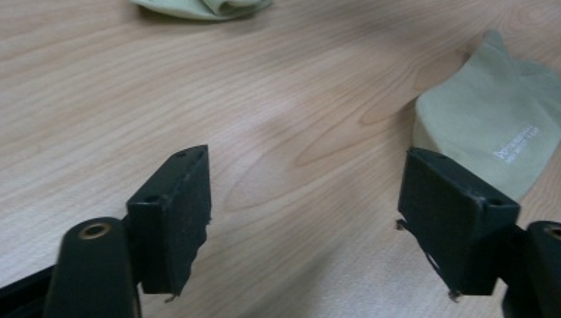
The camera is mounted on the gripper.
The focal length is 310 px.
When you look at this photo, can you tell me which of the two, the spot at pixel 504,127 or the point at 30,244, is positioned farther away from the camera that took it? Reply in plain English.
The more distant is the spot at pixel 504,127.
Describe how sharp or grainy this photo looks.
The photo is somewhat soft and grainy, with low fine detail.
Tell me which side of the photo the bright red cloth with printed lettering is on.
The cloth with printed lettering is on the right side, but it is a pale grayish green rather than bright red.
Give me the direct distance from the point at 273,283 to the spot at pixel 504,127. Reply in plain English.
Looks like 7.0 in.
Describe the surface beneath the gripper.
It is a light brown surface with a wood-grain pattern.
